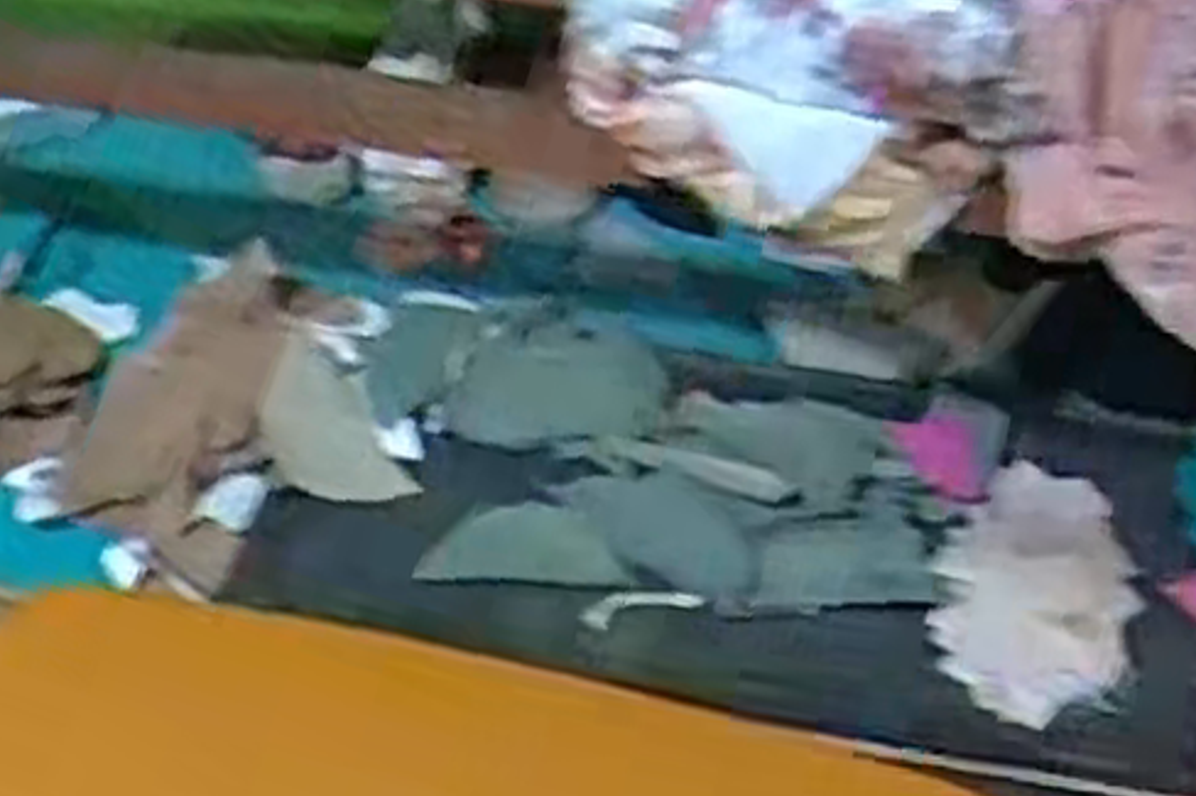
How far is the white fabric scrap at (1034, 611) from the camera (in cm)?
89.8
